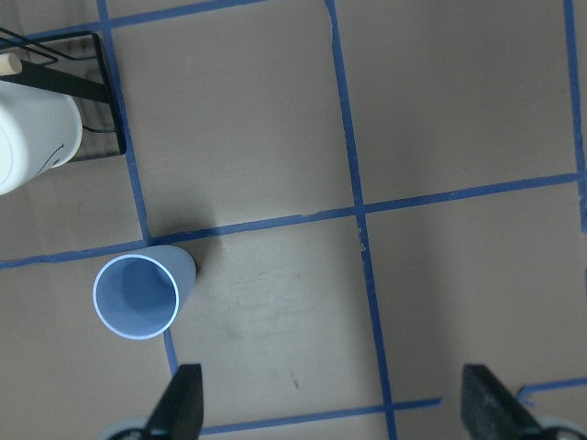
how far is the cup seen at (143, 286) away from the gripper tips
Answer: 14.0 in.
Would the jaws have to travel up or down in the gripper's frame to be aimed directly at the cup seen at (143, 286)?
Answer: Down.
